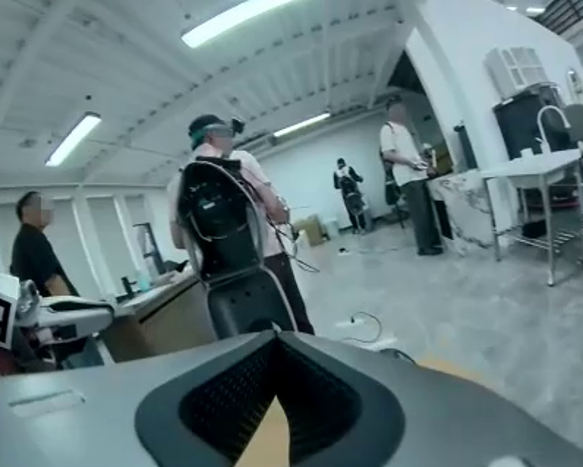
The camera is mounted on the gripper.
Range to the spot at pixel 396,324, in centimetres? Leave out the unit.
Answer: 144.5
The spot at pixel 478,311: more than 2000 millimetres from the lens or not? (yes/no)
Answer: no
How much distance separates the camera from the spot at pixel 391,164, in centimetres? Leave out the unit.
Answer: 235.2
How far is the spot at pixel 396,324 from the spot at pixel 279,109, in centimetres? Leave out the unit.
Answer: 397.3
